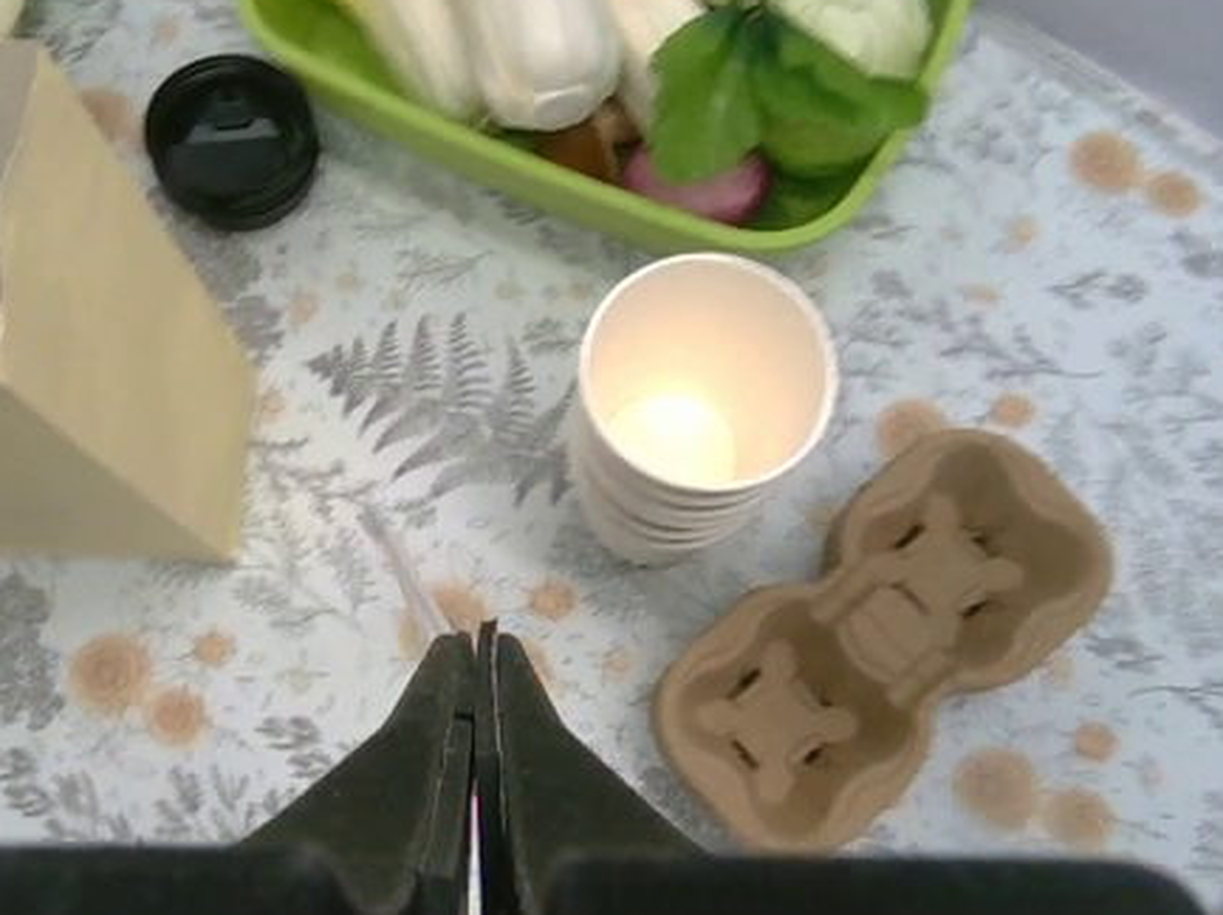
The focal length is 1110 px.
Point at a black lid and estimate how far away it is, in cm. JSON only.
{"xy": [227, 122], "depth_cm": 61.0}
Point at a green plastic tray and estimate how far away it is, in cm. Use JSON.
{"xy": [303, 29], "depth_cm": 61.1}
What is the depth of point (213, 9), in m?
0.66
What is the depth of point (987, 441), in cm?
50.1
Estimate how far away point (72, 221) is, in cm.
35.9
